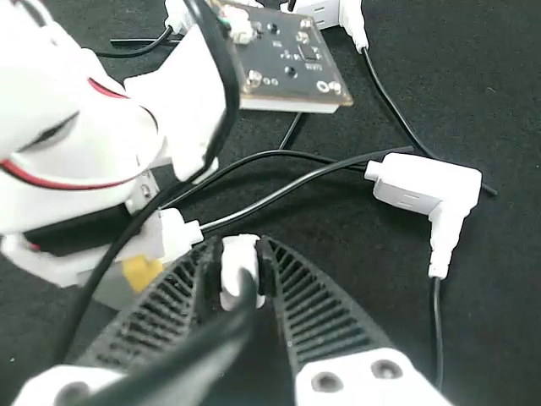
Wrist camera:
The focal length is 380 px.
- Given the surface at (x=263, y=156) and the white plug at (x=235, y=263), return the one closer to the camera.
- the white plug at (x=235, y=263)
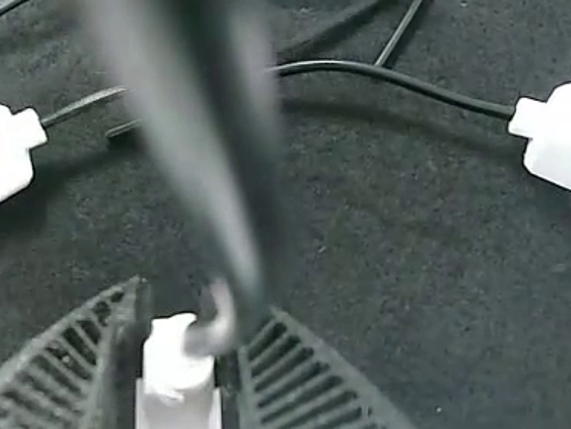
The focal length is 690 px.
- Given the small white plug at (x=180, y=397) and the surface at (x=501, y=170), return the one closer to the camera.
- the small white plug at (x=180, y=397)
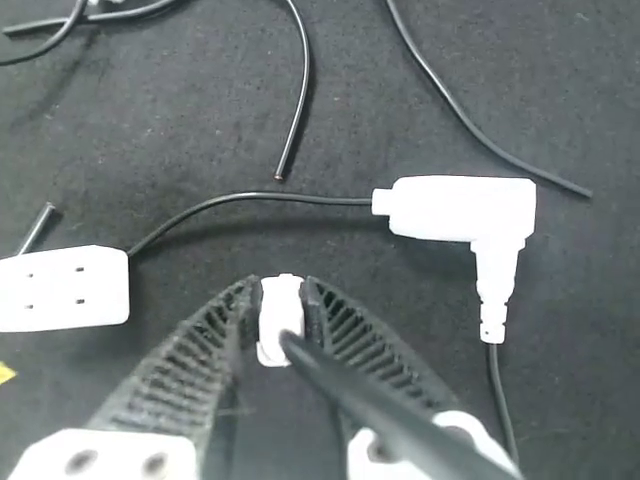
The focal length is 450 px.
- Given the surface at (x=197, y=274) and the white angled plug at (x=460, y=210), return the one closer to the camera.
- the white angled plug at (x=460, y=210)
